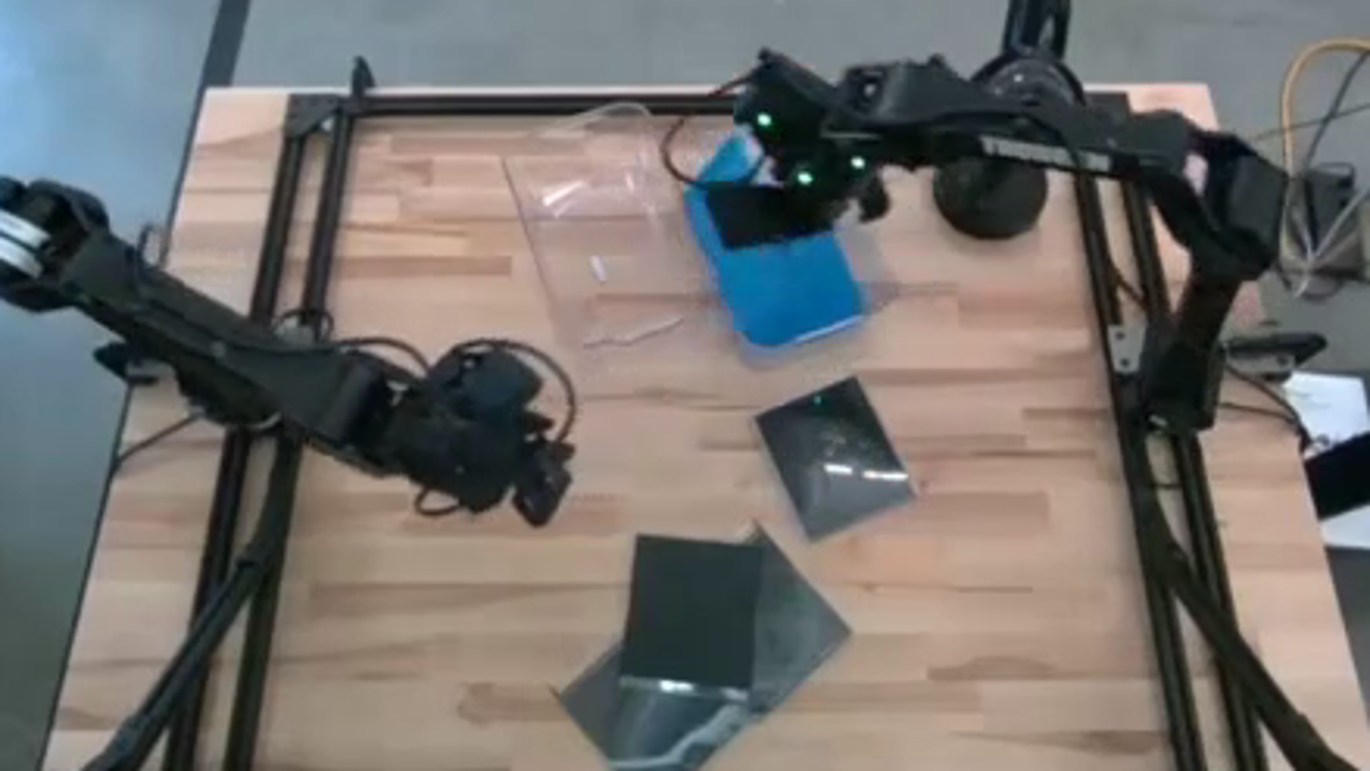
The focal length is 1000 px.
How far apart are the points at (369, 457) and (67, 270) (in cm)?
24.1
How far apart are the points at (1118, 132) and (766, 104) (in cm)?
25.9
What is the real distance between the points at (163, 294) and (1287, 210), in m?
0.78
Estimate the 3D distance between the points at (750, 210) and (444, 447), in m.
0.32
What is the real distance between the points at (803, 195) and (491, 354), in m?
0.30
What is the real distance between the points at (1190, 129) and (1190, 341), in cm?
25.4
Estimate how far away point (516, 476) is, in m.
0.83
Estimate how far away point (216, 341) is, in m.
0.70
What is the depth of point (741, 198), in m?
0.86
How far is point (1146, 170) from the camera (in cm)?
67.3
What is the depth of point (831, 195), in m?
0.84
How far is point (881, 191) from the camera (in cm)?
93.7
